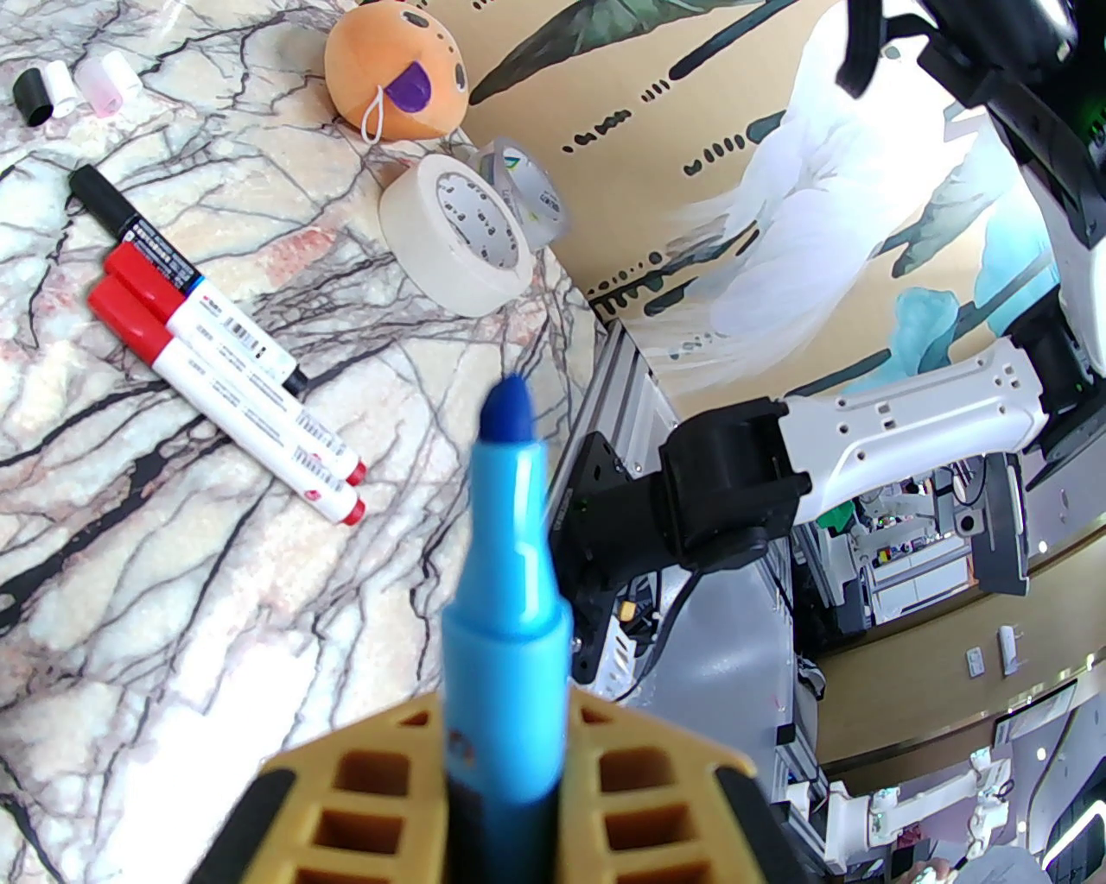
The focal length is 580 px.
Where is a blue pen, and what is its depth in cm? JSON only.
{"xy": [508, 621], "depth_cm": 5.2}
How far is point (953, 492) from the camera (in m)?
0.595
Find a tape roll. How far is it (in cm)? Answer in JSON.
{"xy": [454, 237], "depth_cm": 33.4}
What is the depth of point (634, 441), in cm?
52.2
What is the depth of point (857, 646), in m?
2.675
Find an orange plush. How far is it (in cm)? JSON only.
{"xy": [385, 44], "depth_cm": 29.4}
